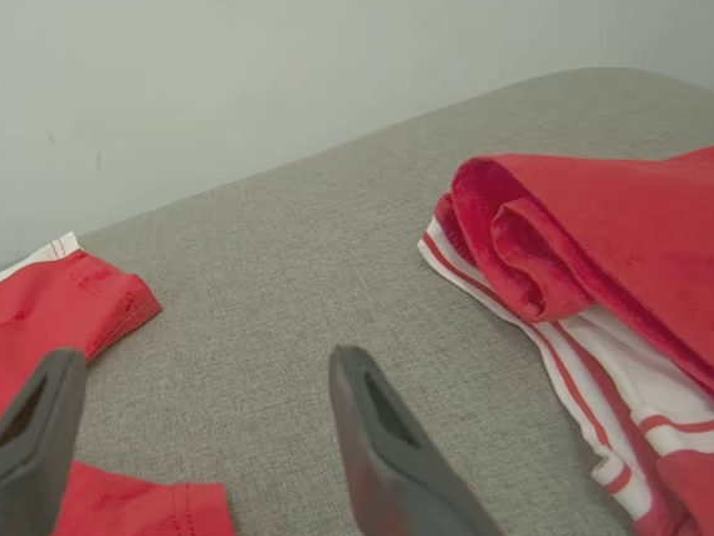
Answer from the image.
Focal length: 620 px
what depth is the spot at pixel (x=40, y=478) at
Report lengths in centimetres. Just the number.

7.5

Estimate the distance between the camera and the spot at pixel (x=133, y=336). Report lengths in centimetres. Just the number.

29.4

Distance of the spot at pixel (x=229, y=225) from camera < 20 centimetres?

No.

